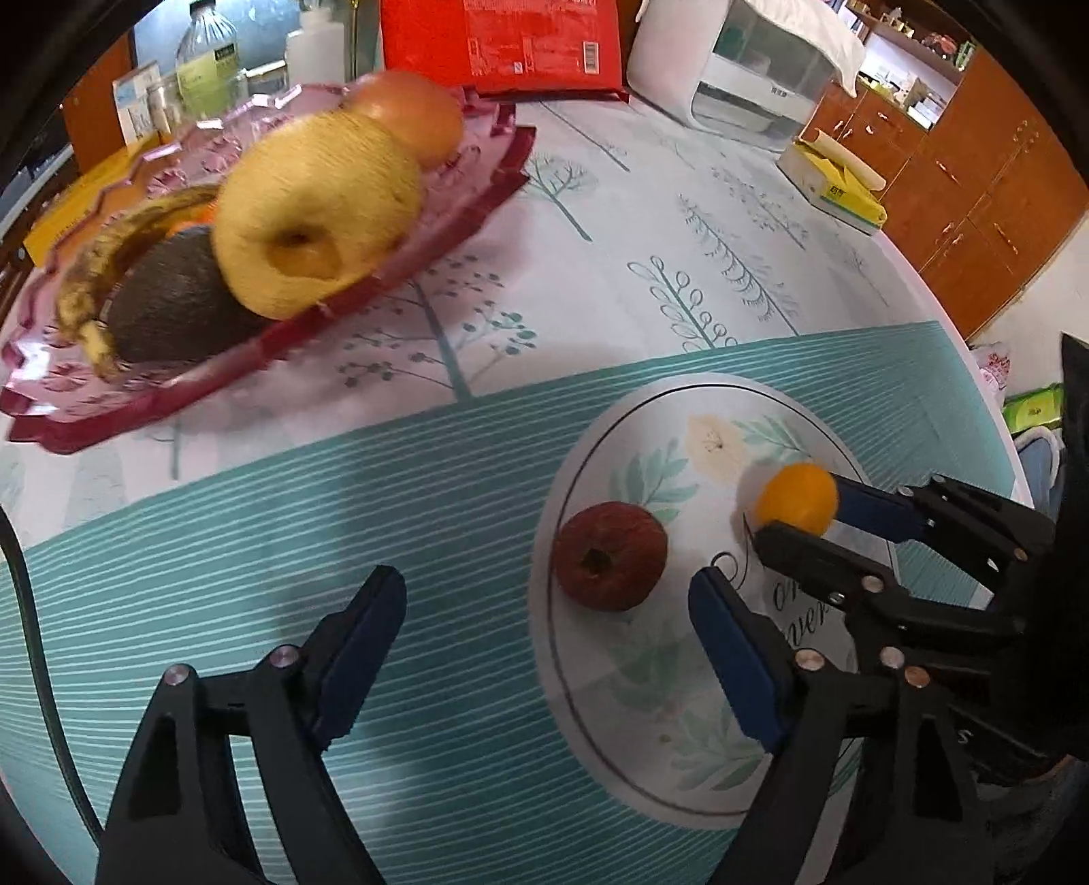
Question: After a horizontal flip of the picture, would the dark red fruit @ [610, 551] sit further to the left or right than the small orange @ [800, 495]?
[A] right
[B] left
Answer: [A] right

Question: If the small orange @ [800, 495] and the dark red fruit @ [610, 551] were packed into a tray keeping their left-to-right order from the photo, which end would the small orange @ [800, 495] go in, left or right?
[A] right
[B] left
Answer: [A] right

